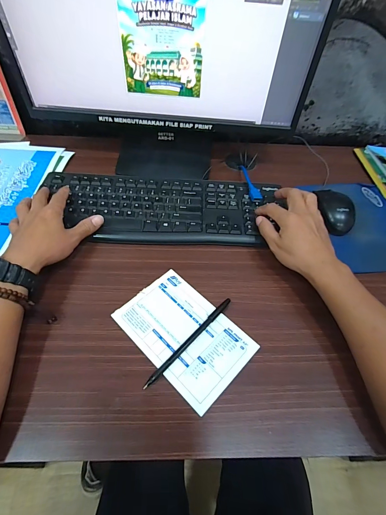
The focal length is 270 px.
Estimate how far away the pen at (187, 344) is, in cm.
33.3
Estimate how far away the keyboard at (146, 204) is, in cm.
46.7
